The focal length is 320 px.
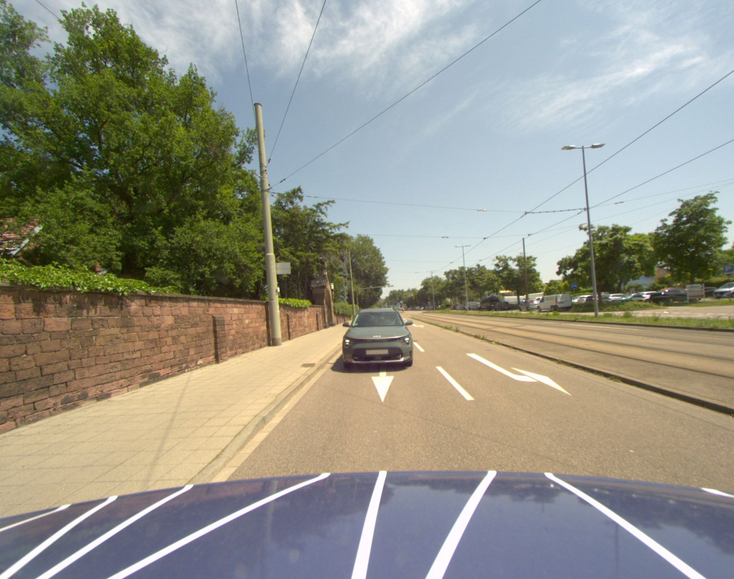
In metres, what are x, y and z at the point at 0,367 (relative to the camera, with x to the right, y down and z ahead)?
(-4.83, 1.04, 4.49)

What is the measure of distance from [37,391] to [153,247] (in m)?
16.5

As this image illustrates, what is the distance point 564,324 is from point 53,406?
21.1 m

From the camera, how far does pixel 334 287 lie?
3211 cm

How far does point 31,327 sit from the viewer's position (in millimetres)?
4905

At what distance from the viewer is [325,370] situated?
8.85 m

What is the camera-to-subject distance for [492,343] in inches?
490

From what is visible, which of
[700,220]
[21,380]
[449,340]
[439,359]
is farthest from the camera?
[700,220]

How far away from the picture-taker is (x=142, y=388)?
22.5 ft

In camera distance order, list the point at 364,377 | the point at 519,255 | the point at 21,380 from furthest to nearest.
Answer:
the point at 519,255
the point at 364,377
the point at 21,380

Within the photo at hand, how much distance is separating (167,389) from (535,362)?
9.20 m

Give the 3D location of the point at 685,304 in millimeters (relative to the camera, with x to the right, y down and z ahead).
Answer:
(28832, 1319, 27598)

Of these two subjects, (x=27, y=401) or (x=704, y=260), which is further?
(x=704, y=260)

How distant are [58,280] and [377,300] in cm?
6228

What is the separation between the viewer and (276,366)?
30.6 feet

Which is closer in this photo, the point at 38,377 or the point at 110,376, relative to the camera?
the point at 38,377

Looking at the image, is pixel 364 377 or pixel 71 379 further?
pixel 364 377

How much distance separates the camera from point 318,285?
2720 centimetres

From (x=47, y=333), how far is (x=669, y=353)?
13.2 m

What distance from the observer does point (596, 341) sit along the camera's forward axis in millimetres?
11140

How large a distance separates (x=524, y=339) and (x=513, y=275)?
4281cm

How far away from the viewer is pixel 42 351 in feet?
16.5

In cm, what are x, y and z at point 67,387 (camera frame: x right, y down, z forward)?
(-475, 157, 532)
